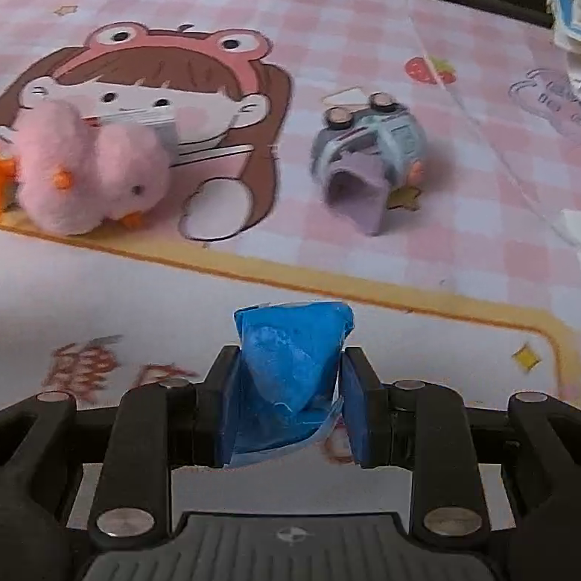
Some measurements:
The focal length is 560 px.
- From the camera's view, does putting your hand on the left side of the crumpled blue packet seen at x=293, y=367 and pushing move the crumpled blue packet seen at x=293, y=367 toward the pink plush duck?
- no
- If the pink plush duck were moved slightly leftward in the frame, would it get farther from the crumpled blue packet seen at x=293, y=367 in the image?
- yes
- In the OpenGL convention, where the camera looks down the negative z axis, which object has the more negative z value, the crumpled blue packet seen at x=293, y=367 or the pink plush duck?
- the pink plush duck
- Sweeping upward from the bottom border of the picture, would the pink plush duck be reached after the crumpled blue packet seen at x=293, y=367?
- yes
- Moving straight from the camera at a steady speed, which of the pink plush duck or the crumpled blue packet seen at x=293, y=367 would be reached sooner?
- the crumpled blue packet
